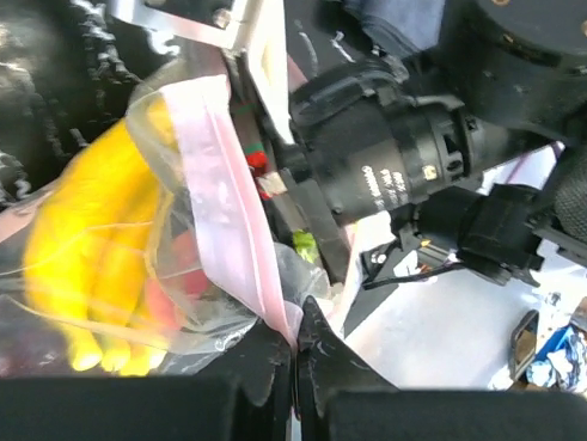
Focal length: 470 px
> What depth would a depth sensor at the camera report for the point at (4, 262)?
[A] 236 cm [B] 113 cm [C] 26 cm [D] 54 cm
C
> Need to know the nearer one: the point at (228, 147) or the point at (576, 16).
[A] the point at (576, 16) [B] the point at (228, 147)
A
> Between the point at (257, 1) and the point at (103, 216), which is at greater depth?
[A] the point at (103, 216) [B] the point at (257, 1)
A
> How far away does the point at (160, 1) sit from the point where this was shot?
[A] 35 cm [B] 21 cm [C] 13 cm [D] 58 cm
C
